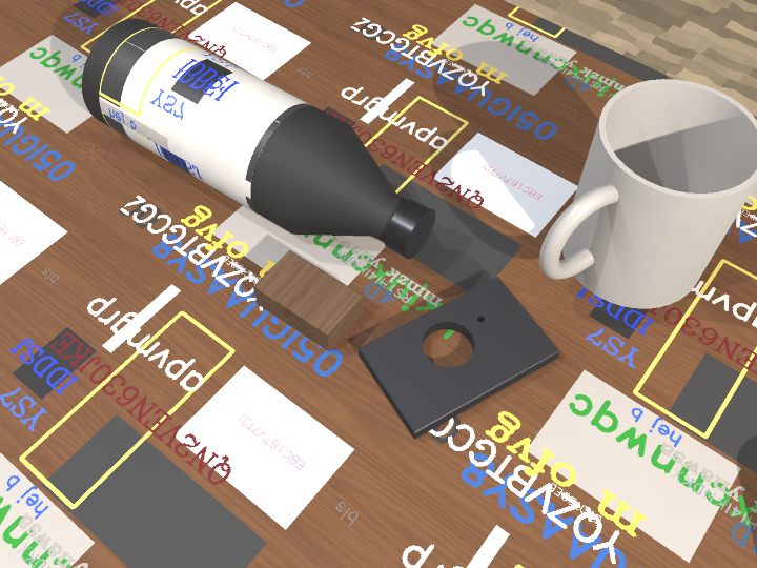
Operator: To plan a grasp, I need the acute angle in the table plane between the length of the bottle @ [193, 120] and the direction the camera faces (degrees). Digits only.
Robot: 55
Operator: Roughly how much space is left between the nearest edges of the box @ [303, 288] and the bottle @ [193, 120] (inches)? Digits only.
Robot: 0.4
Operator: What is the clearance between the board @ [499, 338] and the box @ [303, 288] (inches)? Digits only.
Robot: 0.5
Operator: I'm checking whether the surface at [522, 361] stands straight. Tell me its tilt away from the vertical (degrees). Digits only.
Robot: 90
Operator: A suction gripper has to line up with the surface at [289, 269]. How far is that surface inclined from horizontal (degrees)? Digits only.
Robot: 0
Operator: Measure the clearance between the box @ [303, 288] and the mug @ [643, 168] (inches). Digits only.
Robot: 3.7
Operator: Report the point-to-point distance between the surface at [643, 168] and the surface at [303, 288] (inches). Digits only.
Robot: 8.2
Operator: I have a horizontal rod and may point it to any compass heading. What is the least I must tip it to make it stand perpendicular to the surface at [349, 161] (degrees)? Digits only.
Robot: 63
